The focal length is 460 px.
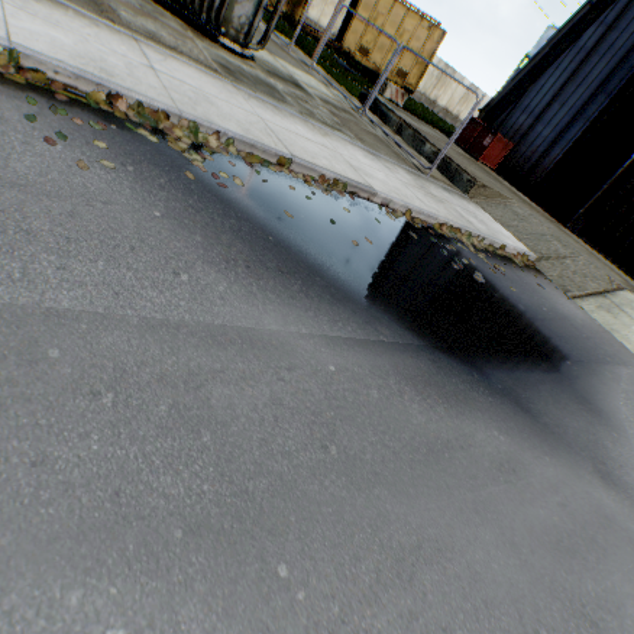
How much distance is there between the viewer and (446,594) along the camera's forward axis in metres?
2.61

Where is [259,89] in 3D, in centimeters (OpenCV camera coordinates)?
(-123, -470, 1011)

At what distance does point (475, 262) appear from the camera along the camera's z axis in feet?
30.9

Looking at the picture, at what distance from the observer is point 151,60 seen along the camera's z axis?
730 centimetres

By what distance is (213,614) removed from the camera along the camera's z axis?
6.05 feet

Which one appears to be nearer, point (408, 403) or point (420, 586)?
point (420, 586)

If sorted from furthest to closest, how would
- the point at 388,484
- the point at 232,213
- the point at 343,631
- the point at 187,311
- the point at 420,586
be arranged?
the point at 232,213
the point at 187,311
the point at 388,484
the point at 420,586
the point at 343,631

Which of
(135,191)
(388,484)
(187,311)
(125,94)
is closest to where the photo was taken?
(388,484)

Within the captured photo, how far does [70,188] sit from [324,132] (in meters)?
7.39

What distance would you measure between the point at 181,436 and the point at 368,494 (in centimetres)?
125

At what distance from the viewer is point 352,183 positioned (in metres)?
8.17

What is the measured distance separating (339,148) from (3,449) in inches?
354

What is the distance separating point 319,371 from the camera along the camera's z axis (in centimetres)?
367

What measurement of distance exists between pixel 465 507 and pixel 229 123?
5.97 m

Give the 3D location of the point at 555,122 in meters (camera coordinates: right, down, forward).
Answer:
(9.18, -7.42, 19.33)

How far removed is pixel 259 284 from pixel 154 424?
2.03 metres

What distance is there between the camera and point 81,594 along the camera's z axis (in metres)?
1.65

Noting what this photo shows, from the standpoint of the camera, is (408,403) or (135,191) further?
(135,191)

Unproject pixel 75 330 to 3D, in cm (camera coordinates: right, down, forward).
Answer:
(-142, 9, 265)

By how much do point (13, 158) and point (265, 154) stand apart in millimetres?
3890

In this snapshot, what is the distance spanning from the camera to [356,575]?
2.38 m

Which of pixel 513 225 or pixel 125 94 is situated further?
pixel 513 225

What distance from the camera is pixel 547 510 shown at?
3.89 metres
